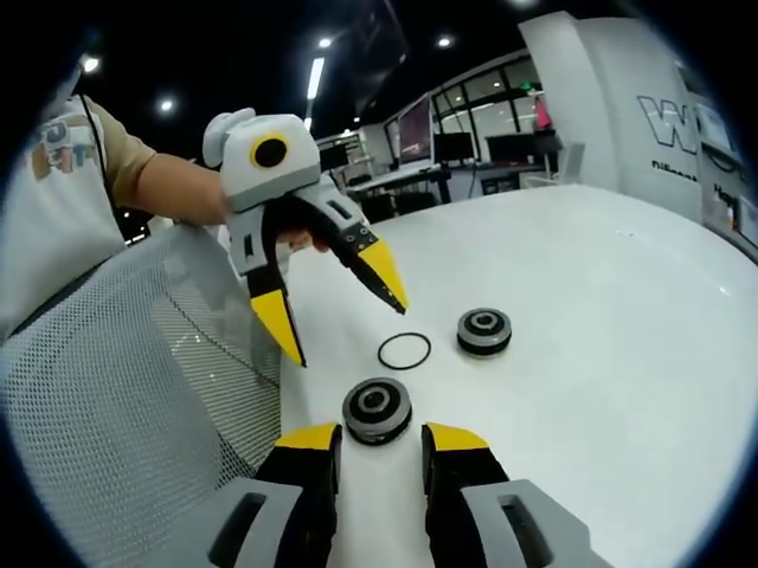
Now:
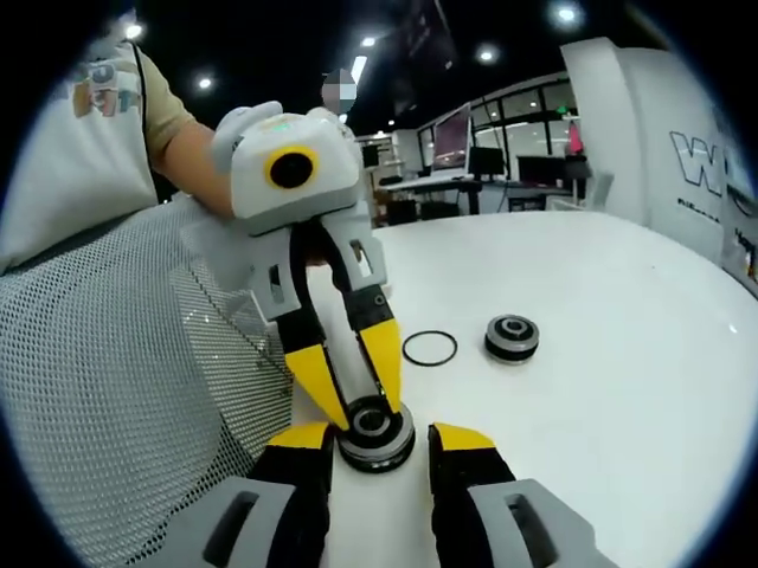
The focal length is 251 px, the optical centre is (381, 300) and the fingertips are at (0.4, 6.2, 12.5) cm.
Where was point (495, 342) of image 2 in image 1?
[467, 339]
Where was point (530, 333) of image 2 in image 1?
[501, 325]
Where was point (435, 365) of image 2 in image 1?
[411, 367]
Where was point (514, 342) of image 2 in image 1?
[486, 337]
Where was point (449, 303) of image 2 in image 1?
[423, 303]
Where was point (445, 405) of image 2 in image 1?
[425, 405]
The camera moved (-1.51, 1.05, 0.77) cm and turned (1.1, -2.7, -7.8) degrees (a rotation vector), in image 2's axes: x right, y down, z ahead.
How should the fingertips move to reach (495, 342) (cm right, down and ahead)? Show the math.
Match in image 1: (467, 339)
Lens distortion: too large to triangulate
Depth ≈ 16.1 cm
Right of the camera ≈ 7.9 cm
Down from the camera ≈ 3.0 cm
From the fingertips = (right, down, depth) − fingertips = (7.9, 3.0, 16.1) − (0.4, 6.2, 12.5) = (7.5, -3.2, 3.6) cm
Is that point where the fingertips would close? no
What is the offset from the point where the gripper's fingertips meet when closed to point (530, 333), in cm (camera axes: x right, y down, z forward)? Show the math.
Match in image 1: (501, 325)
Lens distortion: too large to triangulate
Depth ≈ 15.7 cm
Right of the camera ≈ 10.6 cm
Down from the camera ≈ 2.4 cm
From the fingertips = (right, down, depth) − fingertips = (10.6, 2.4, 15.7) − (0.4, 6.2, 12.5) = (10.2, -3.8, 3.2) cm
Is that point where the fingertips would close? no
